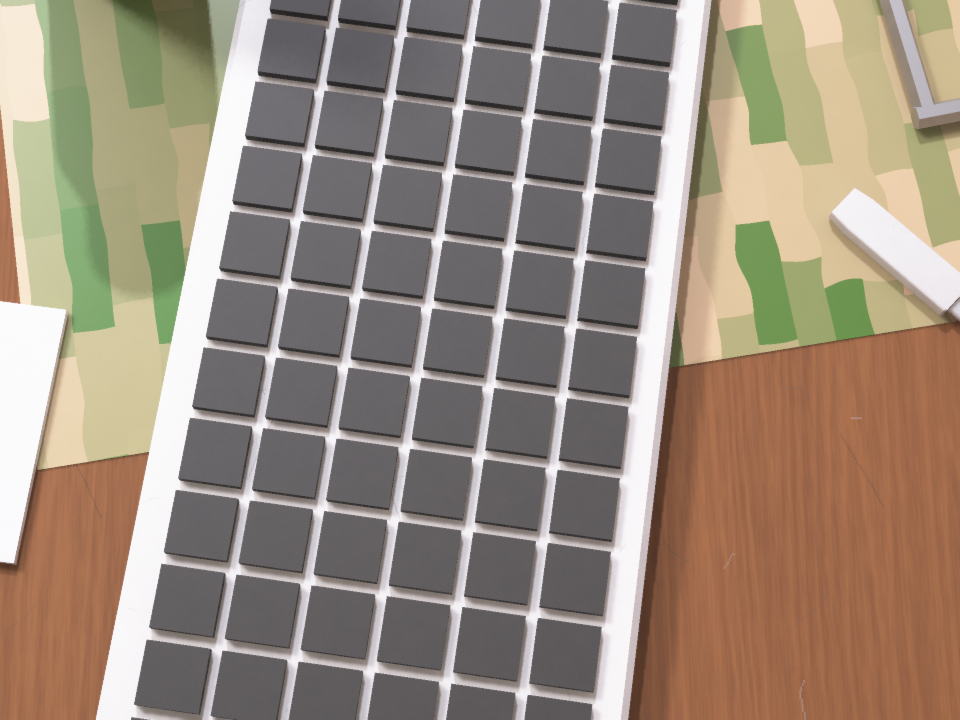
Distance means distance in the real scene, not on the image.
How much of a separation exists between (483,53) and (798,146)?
9.2cm

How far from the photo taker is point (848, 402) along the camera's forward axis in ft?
1.508

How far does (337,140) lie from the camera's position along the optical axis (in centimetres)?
46.0

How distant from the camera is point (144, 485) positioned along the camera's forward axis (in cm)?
43.8

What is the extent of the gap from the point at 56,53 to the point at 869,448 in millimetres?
251

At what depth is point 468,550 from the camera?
433 millimetres

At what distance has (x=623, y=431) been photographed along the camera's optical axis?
1.439 ft

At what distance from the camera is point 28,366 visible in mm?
456

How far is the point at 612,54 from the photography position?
0.468 meters

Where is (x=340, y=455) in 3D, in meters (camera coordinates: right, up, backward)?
(-0.036, -0.024, -0.436)

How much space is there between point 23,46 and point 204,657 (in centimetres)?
18.5

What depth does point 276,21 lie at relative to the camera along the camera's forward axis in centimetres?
46.9

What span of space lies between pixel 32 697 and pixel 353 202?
152mm

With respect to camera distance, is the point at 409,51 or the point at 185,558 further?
the point at 409,51

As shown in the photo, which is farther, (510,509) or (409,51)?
(409,51)

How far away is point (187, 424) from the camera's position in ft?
1.447

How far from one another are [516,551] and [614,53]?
0.140m

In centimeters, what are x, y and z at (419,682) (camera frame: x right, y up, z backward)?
(-1.5, -7.9, -42.1)

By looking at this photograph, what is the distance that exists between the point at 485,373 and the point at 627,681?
86mm

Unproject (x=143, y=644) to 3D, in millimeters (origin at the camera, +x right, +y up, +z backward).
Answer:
(-84, -71, -425)
